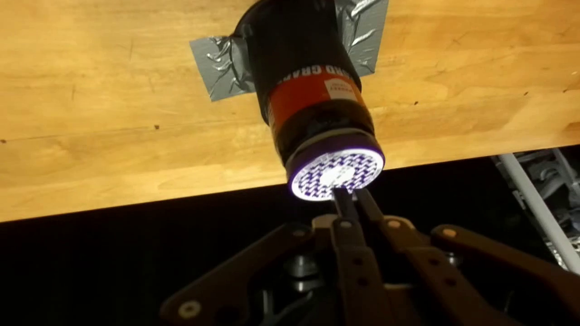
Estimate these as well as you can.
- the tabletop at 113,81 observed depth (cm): 27.9
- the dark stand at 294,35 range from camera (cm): 23.6
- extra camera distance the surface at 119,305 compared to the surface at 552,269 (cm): 39.6
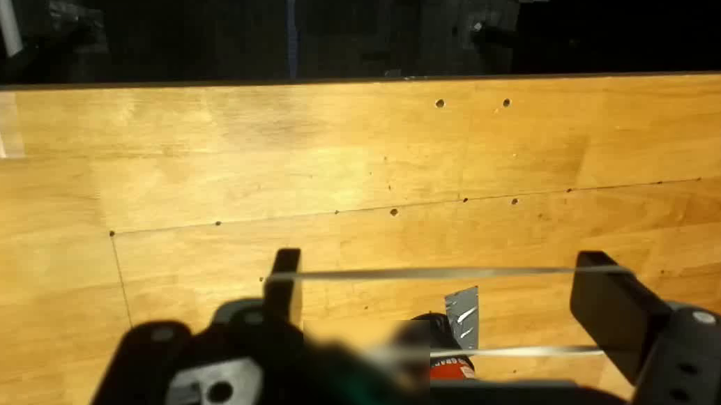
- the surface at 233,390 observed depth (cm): 11.4
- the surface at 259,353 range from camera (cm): 10.3
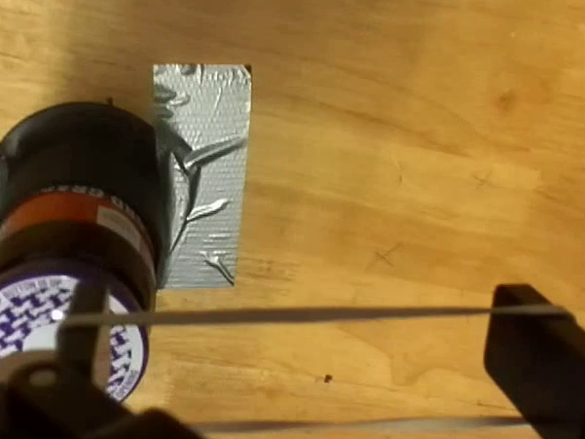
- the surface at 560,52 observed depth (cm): 37.6
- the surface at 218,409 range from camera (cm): 43.6
